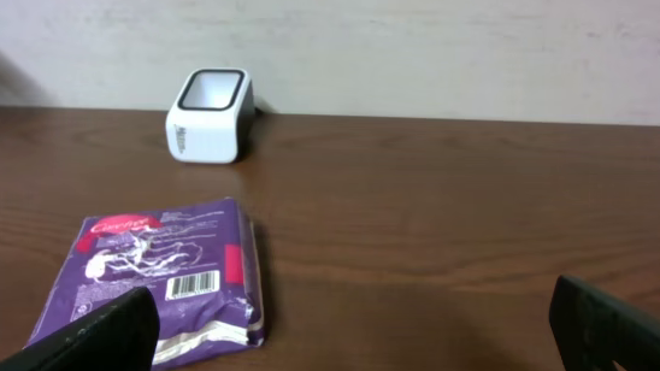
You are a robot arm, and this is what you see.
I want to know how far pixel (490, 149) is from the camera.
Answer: 505 mm
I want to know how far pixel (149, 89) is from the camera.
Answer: 632 mm
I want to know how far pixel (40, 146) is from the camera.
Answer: 550 mm
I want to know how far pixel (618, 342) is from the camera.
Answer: 72 mm
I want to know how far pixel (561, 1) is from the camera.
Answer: 484 mm
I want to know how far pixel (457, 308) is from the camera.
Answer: 294 mm
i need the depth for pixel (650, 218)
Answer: 374 mm
